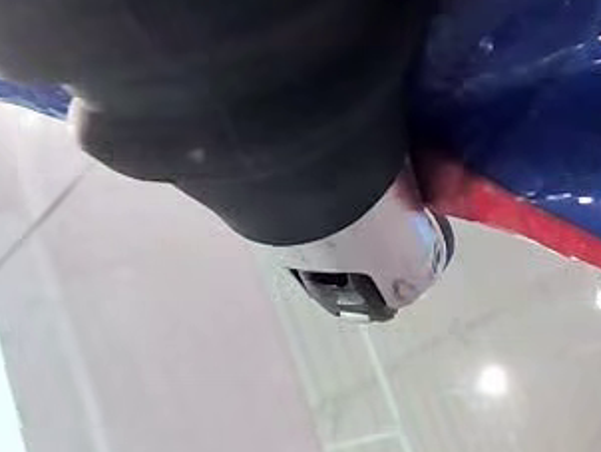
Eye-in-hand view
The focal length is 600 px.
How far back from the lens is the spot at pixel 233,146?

8.3 centimeters

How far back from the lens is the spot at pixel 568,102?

7.9 centimeters

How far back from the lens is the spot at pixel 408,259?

11.9 centimeters

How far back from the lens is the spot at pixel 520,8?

7.8 centimeters

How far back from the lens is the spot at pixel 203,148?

8.5 centimeters

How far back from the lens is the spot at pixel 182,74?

7.2 centimeters

